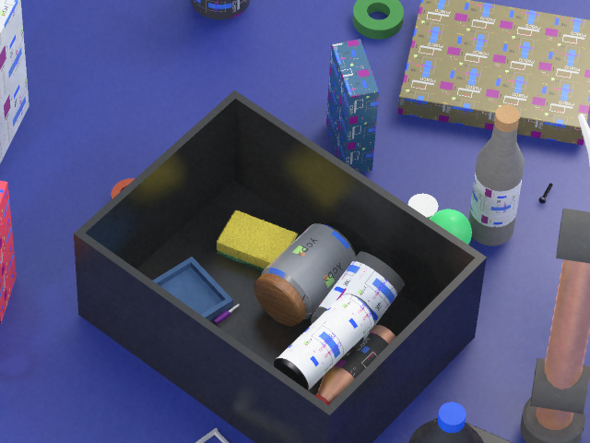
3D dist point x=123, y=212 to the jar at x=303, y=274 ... 0.24 metres
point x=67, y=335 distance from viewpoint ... 3.32 metres
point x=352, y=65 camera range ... 3.39 metres
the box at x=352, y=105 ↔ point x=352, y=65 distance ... 0.05 metres
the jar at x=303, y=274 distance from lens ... 3.28 metres
